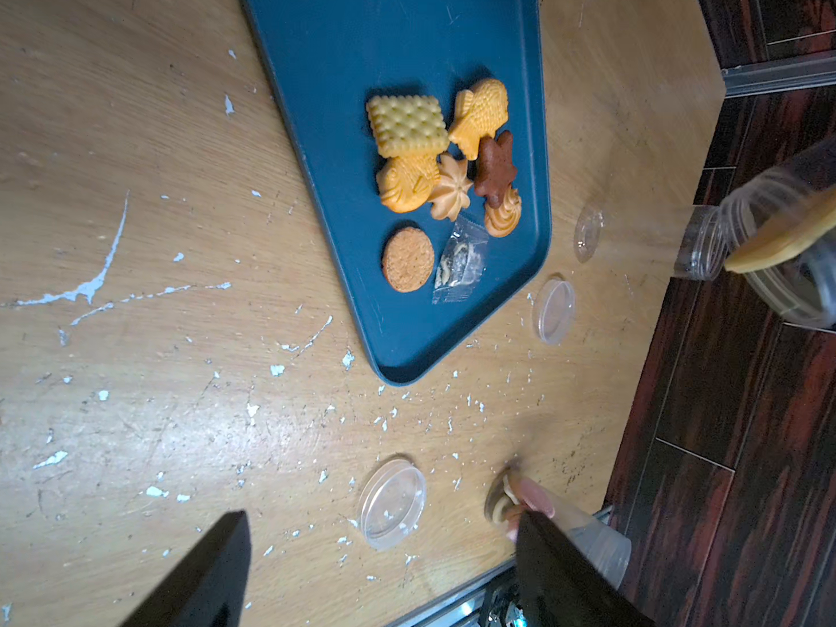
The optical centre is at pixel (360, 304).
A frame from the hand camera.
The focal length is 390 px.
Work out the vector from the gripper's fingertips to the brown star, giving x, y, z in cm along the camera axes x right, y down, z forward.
8.8, -14.4, 19.0
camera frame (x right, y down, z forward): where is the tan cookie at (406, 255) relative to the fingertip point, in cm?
2.1, -8.7, 16.5
